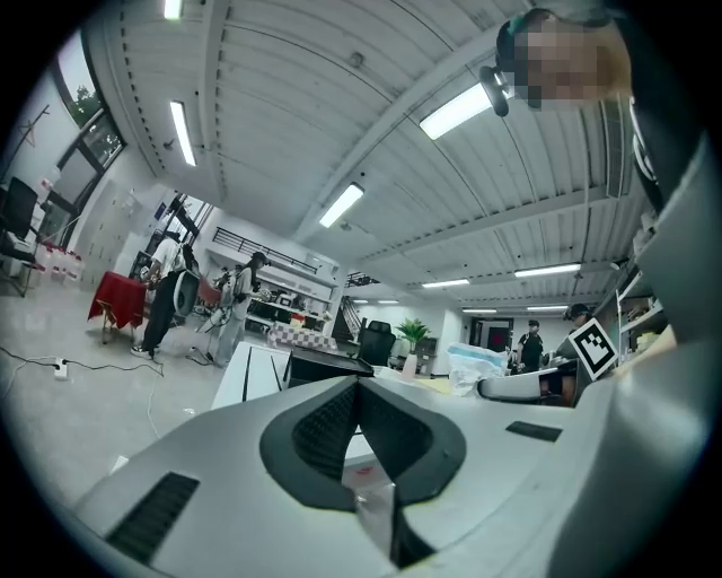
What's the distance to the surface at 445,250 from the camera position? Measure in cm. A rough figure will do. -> 335 centimetres, roughly.
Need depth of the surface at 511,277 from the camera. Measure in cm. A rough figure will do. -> 333 centimetres.
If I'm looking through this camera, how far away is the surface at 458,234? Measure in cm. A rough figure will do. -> Looks like 255 centimetres.
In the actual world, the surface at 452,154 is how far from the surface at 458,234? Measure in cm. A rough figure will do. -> Best guess: 136 centimetres.
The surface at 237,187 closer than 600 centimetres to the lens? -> yes
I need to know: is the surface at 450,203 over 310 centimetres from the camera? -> no
